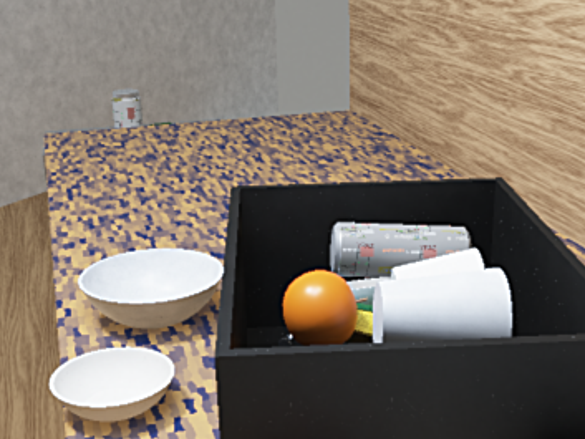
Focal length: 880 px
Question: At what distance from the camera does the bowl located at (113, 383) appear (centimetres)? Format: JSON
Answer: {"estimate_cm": 88.4}

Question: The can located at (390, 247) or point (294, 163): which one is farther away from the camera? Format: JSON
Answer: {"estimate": "point (294, 163)"}

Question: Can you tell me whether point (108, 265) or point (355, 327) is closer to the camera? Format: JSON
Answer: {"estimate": "point (355, 327)"}

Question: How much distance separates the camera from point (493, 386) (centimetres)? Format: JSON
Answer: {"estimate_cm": 59.9}

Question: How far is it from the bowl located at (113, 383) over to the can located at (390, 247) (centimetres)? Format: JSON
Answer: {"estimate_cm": 31.0}

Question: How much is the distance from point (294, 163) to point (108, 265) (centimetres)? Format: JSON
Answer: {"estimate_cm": 67.7}

